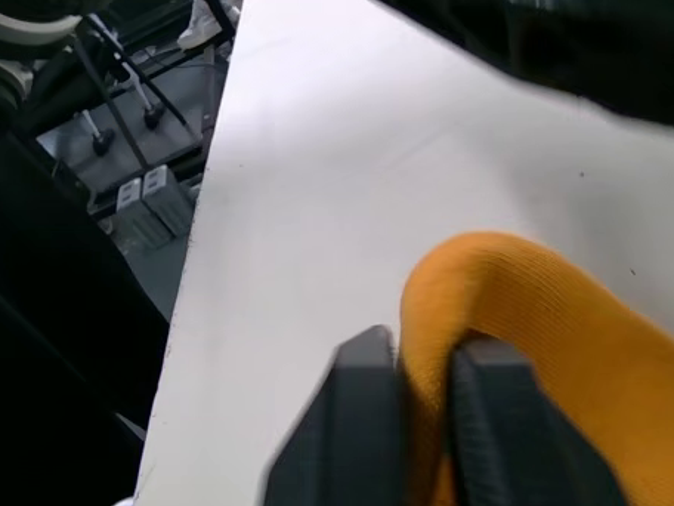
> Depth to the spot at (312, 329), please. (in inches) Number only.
8.0
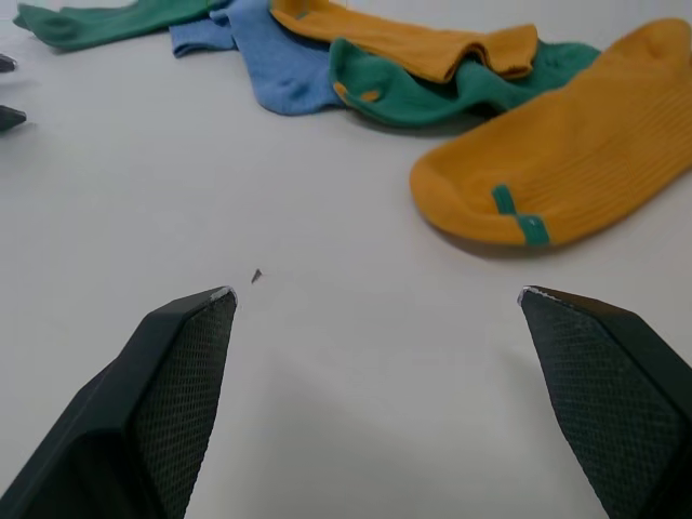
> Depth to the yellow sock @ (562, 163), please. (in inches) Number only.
7.4
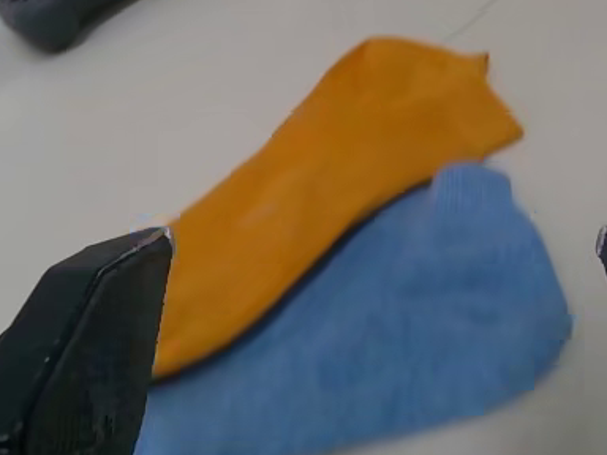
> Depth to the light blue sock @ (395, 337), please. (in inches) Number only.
6.9
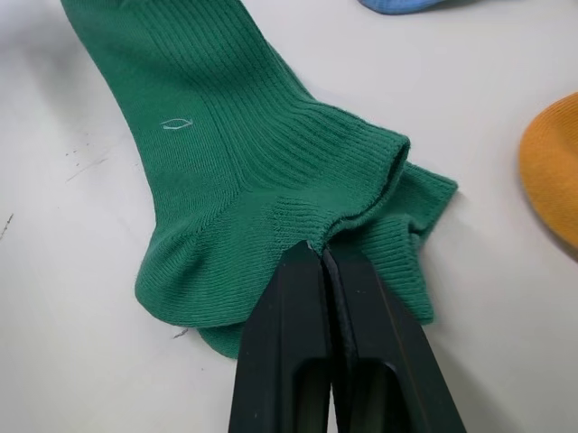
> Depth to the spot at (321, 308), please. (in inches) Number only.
2.6
